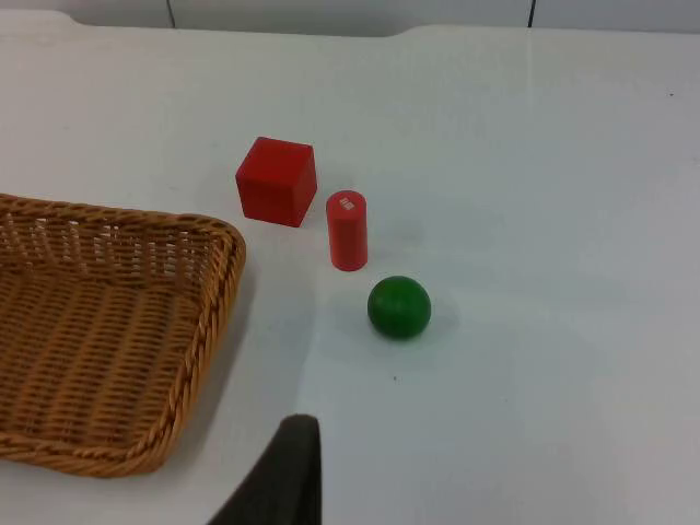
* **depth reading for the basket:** 49 centimetres.
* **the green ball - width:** 4 centimetres.
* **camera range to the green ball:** 44 centimetres.
